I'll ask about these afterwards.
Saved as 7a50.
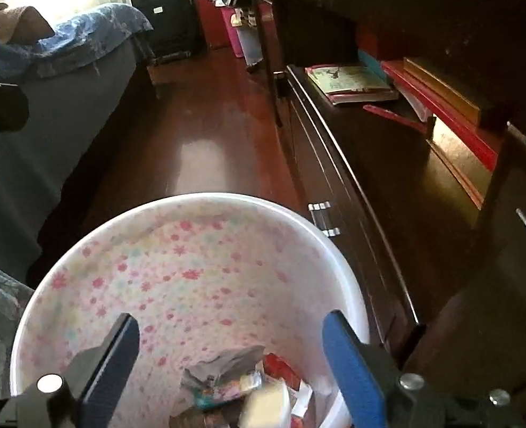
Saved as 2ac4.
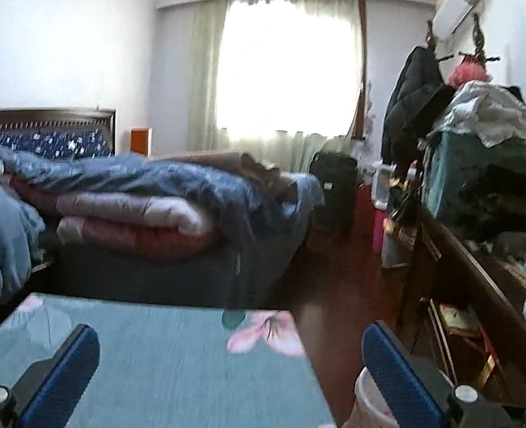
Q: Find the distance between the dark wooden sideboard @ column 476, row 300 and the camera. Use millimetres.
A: Along the camera's viewing axis, the dark wooden sideboard @ column 476, row 300 is 630 mm out.
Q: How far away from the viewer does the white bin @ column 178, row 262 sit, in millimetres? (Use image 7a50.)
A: The z-distance from the camera to the white bin @ column 178, row 262 is 275 mm.
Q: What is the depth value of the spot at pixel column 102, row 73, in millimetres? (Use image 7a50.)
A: The camera sees the spot at pixel column 102, row 73 at a depth of 1132 mm.
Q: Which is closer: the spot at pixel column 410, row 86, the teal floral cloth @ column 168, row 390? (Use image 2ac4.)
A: Of the spot at pixel column 410, row 86 and the teal floral cloth @ column 168, row 390, the lower depth value goes to the teal floral cloth @ column 168, row 390.
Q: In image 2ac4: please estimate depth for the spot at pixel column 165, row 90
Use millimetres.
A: From the lens, the spot at pixel column 165, row 90 is about 3534 mm away.
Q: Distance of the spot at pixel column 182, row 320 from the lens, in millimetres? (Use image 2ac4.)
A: The z-distance from the camera to the spot at pixel column 182, row 320 is 588 mm.
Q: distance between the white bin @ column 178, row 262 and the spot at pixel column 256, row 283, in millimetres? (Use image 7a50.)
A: In the real scene, the white bin @ column 178, row 262 and the spot at pixel column 256, row 283 are separated by 70 mm, point to point.
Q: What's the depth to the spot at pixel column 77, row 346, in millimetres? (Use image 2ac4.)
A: The image puts the spot at pixel column 77, row 346 at a depth of 85 mm.
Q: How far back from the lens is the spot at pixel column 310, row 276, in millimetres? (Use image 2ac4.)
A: The depth of the spot at pixel column 310, row 276 is 2110 mm.
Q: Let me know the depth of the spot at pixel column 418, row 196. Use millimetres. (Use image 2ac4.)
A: Measured from the camera, the spot at pixel column 418, row 196 is 1785 mm away.
